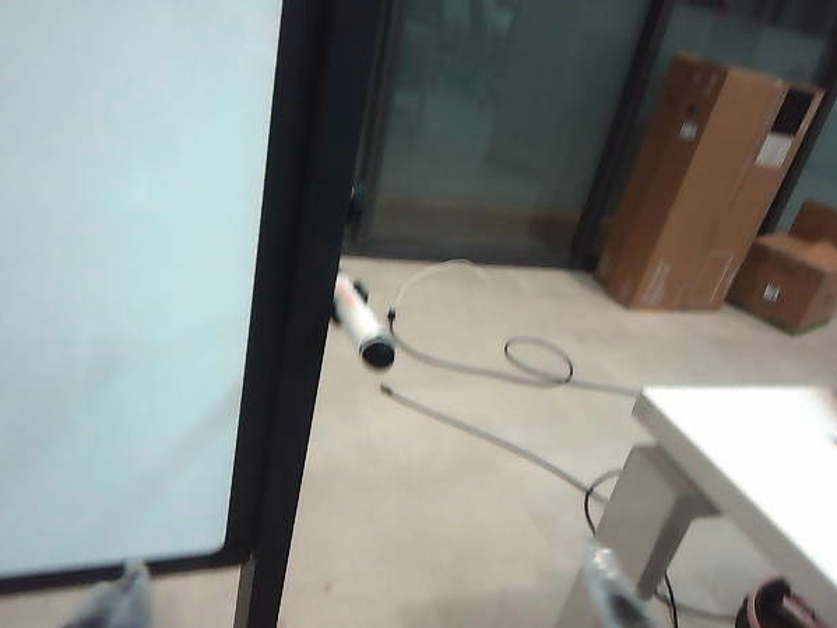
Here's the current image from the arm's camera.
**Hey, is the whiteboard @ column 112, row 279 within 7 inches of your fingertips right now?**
no

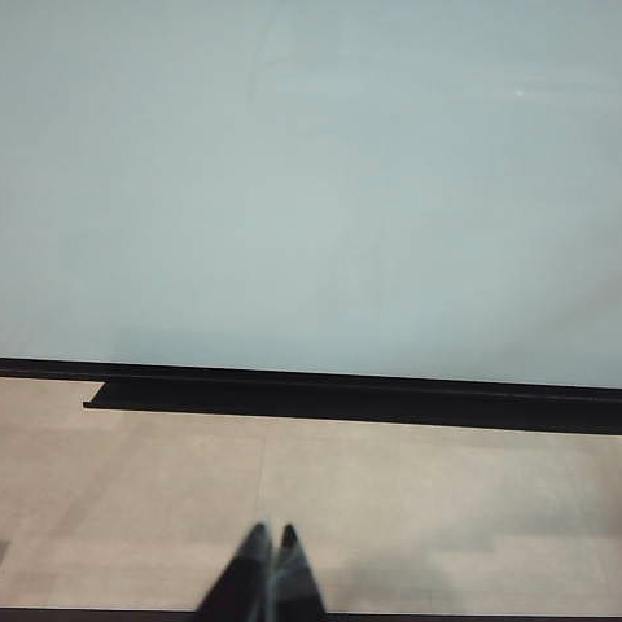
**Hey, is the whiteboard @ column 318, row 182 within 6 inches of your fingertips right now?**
no

